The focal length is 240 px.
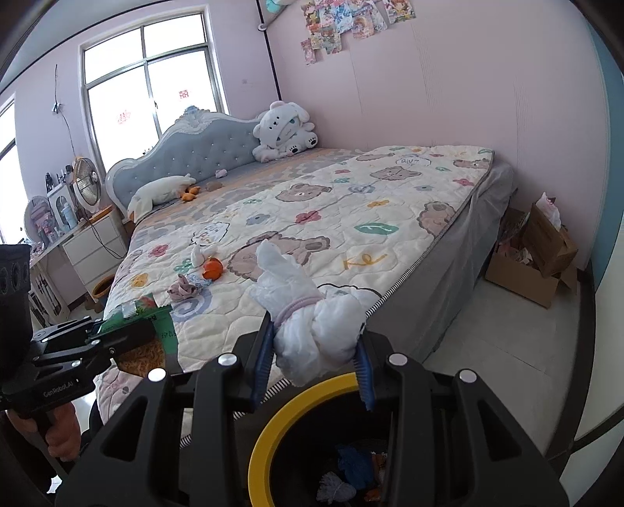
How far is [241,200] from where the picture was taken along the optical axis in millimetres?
1061

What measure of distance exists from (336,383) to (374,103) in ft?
6.19

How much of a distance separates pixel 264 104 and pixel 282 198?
2060mm

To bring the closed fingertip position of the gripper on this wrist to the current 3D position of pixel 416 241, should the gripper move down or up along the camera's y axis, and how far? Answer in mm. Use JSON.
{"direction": "up", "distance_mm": 62}

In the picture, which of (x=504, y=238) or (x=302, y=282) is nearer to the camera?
(x=302, y=282)

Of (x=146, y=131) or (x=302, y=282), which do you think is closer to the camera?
(x=302, y=282)

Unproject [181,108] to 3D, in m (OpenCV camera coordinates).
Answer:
(-1.406, -1.546, 1.931)

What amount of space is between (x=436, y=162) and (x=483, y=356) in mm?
938

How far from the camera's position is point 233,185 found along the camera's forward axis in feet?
5.17

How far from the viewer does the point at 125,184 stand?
162.7 cm

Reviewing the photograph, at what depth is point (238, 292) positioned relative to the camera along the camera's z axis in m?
0.44

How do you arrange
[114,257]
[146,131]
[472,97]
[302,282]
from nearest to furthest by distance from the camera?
[302,282], [472,97], [114,257], [146,131]

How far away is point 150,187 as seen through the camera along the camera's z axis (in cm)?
162.5

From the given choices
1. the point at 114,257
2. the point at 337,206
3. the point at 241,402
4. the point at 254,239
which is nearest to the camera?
the point at 241,402

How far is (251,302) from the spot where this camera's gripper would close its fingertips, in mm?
305

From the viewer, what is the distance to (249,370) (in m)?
0.08

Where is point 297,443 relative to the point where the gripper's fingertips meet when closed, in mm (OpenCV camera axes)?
(-24, 232, 131)

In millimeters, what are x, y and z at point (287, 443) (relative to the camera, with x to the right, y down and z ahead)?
(-35, 252, 243)

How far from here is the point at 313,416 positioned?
0.27m

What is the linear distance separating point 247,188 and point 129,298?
1017 mm

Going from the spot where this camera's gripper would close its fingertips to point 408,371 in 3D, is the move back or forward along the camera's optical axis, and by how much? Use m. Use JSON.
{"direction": "back", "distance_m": 0.057}

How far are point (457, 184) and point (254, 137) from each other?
6.968ft

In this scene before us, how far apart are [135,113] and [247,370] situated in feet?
9.14

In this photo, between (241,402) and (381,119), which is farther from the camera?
(381,119)

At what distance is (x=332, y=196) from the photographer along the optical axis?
32.72 inches

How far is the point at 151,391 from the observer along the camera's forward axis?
5.6 centimetres

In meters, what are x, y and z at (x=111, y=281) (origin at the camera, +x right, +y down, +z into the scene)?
(-1.609, 0.224, 1.397)
